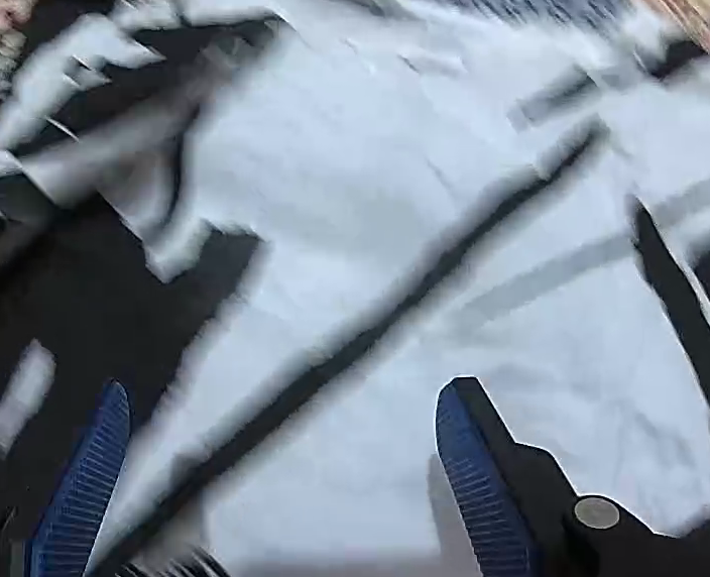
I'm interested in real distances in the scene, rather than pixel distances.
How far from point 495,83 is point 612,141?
47mm

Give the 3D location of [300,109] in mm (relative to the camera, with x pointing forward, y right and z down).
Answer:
(216, -19, -64)

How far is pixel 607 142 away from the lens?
18.8 centimetres

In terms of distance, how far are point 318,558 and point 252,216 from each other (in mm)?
115

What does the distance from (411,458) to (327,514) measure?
0.028m

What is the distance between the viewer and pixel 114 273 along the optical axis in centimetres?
19.9

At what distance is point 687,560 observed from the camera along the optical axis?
0.069m

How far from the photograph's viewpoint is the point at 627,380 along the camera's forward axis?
0.167 meters

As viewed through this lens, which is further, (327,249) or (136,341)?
(327,249)

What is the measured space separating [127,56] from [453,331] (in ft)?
0.595

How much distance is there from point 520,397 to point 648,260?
0.057m

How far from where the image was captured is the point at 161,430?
0.166 meters

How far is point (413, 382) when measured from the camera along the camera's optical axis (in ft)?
0.587

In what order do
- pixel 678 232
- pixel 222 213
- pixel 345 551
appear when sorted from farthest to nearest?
pixel 222 213, pixel 678 232, pixel 345 551

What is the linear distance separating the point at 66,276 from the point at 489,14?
0.663 ft

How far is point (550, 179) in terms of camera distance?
18.7cm

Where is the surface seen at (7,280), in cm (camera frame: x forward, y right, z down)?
(19.5, -12.1, -0.1)

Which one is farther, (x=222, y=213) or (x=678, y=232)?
(x=222, y=213)

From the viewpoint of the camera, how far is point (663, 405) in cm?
16.2

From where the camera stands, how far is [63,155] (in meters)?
0.215

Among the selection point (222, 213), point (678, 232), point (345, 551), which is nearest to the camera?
point (345, 551)

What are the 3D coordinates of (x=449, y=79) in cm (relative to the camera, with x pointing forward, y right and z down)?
(21.3, 3.5, -7.4)
